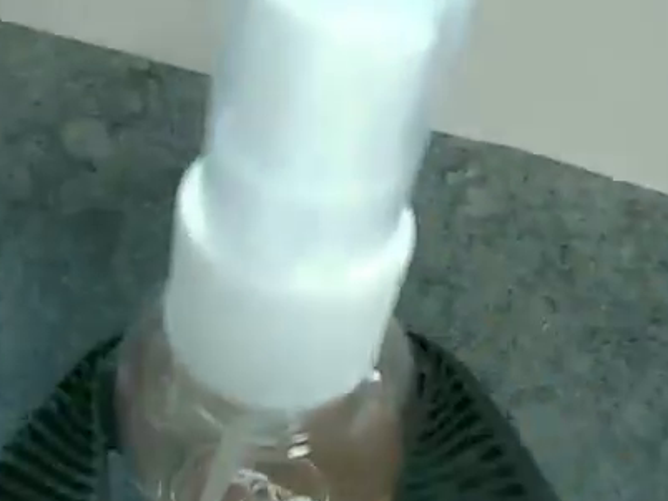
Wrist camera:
Estimate how far from the lens the point at (x=213, y=435) is.
Answer: 0.111 meters
Estimate how far from the lens the point at (x=176, y=93) is.
Answer: 0.302 meters
Based on this photo, what's the distance between the point at (x=42, y=447) and the point at (x=176, y=93)?
Answer: 0.230 meters
I want to know how far the point at (x=266, y=481) is from the camera.
Answer: 0.114 meters
